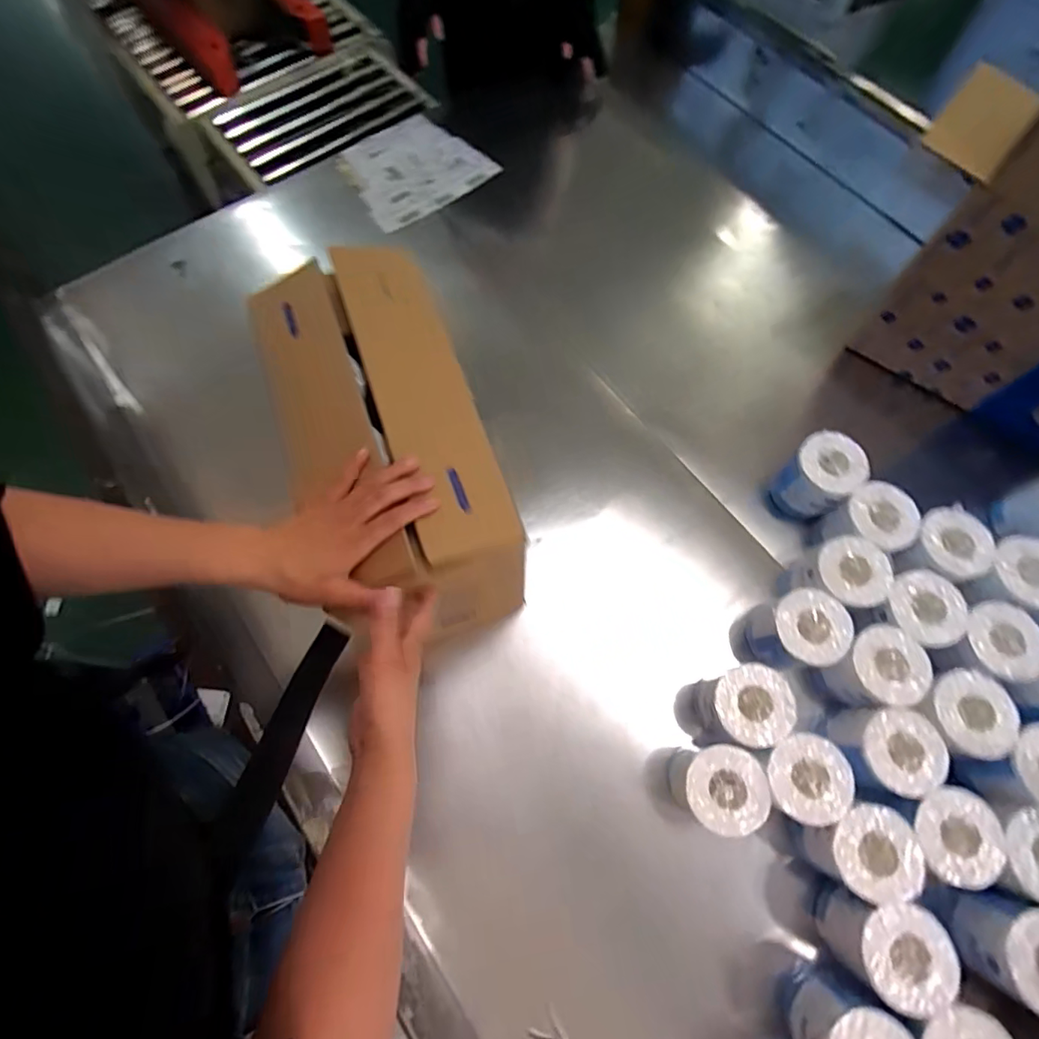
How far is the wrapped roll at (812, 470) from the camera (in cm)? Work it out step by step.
Endpoints: (851, 438), (776, 514)
Physical size ≈ 16.6 cm
Size in pixels = √((851 - 776)² + (514 - 438)²) = 107 px
Focal length ≈ 520 px
Depth = focal length × physical size / size in pixels = 520 × 16.6 / 107 = 80.7 cm
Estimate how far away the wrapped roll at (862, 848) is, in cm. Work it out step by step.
Endpoints: (802, 854), (923, 854)
Physical size ≈ 14.6 cm
Size in pixels = 923 - 802 = 121 px
Depth = focal length × physical size / size in pixels = 520 × 14.6 / 121 = 62.7 cm
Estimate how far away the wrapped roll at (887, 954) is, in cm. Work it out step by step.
Endpoints: (825, 889), (950, 1004)
Physical size ≈ 19.5 cm
Size in pixels = √((950 - 825)² + (1004 - 889)²) = 170 px
Depth = focal length × physical size / size in pixels = 520 × 19.5 / 170 = 59.6 cm
